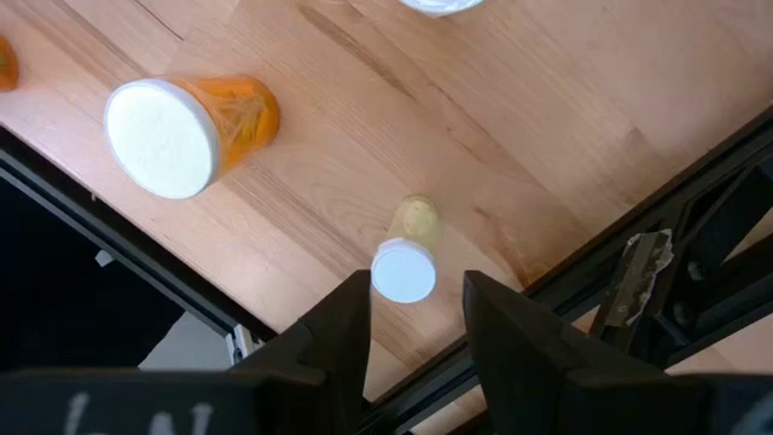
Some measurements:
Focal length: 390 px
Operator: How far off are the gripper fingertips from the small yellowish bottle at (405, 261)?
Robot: Something like 41 mm.
